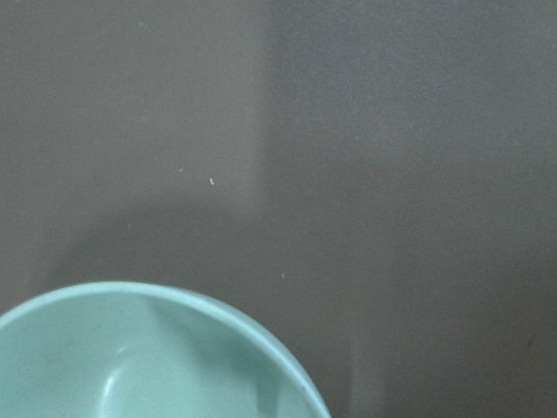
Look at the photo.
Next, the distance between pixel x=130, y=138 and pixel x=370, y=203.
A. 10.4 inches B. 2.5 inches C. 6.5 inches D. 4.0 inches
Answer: D.
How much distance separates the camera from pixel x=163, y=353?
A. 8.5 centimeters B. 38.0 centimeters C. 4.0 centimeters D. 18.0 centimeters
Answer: D.
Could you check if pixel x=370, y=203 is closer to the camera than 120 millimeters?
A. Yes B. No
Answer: B.
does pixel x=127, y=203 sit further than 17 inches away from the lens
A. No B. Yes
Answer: A.
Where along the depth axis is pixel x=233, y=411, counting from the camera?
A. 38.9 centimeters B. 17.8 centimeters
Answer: B.
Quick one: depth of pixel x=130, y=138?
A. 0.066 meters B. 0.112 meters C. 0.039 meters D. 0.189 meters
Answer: D.
